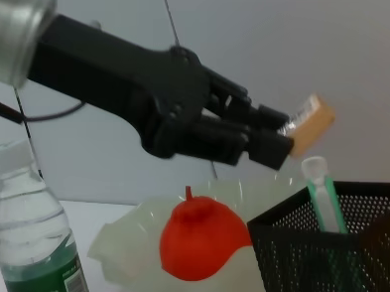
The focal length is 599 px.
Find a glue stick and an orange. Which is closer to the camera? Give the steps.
Glue stick: pixel (323, 195), depth ≈ 37.5 cm
Orange: pixel (197, 240), depth ≈ 52.7 cm
Comparison: 37.5 < 52.7
Closer: glue stick
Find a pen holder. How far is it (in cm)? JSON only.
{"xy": [343, 248], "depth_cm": 30.3}
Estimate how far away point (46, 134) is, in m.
0.986
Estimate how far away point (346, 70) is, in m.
0.551
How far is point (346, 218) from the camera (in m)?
0.379
